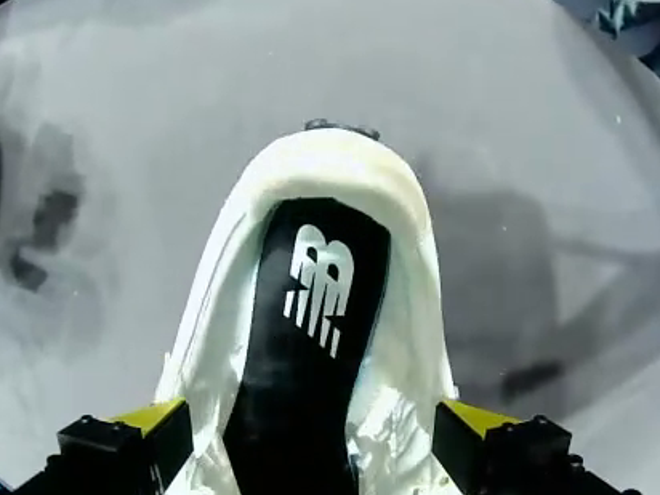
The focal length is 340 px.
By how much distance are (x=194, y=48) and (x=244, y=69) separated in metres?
0.048

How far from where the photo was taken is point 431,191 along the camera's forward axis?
0.673 feet

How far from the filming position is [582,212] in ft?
0.685

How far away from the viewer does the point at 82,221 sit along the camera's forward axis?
196 mm

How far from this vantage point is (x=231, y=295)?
12.3 centimetres

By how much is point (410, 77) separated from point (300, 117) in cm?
8.2

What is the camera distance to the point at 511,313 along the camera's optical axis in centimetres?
20.3

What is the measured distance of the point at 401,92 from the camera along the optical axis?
8.19 inches

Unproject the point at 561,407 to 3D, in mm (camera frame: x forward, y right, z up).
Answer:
(200, 185, -121)

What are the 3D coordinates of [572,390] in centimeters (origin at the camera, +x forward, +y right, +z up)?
(20.1, 19.5, -10.7)

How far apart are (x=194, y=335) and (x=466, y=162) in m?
0.190

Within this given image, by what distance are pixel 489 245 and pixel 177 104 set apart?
9.03 inches

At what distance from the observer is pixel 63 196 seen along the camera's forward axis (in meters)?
0.197

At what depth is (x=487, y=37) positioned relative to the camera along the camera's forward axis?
214mm

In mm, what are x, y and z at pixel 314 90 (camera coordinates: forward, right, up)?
(206, -10, 103)

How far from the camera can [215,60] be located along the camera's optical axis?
20.6 cm

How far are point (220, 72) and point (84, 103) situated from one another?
119 mm

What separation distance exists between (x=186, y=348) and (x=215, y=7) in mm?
251
